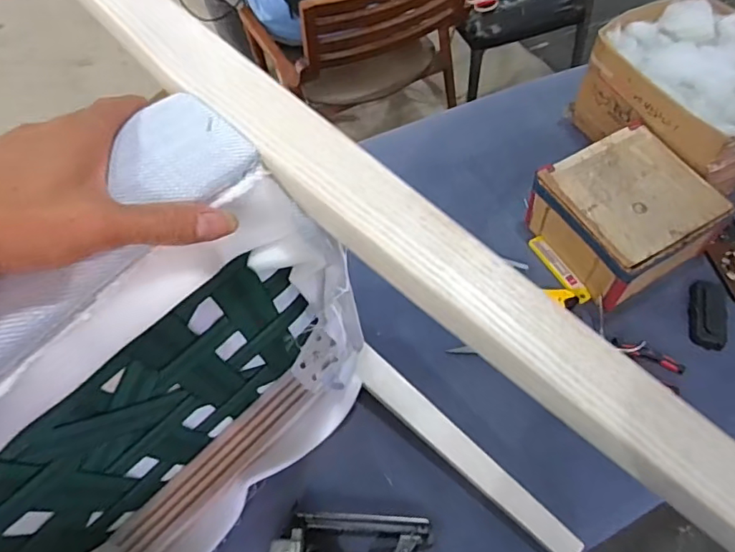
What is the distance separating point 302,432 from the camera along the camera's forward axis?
0.739m

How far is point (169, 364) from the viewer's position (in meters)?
0.512

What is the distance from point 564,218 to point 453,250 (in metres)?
0.569

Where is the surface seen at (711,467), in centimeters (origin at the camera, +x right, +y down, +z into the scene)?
(15.3, 8.5, 22.4)

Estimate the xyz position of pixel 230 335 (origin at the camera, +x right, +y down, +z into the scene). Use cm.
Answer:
(-13.8, 6.1, 56.7)

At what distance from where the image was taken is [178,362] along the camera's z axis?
52.2cm

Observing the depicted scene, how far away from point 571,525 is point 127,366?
0.543 metres

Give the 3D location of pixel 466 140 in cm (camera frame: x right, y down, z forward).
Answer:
(18.8, -25.7, 97.8)

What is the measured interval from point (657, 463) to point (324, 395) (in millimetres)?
555

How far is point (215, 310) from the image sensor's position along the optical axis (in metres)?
0.515

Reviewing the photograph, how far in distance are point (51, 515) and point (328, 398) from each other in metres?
0.319

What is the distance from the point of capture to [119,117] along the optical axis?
320 mm

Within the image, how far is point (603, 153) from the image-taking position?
0.792 m

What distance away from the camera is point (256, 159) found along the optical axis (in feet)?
1.029

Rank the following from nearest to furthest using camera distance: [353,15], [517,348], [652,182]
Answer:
1. [517,348]
2. [652,182]
3. [353,15]

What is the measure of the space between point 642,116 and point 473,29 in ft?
3.278

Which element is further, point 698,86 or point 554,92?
point 554,92

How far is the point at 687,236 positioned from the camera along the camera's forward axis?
705 millimetres

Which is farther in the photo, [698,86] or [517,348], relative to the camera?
[698,86]

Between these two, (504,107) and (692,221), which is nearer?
(692,221)

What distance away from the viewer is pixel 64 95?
92.53 inches

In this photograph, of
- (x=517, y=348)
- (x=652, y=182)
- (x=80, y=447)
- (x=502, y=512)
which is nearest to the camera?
(x=517, y=348)

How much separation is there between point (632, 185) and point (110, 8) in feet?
2.330
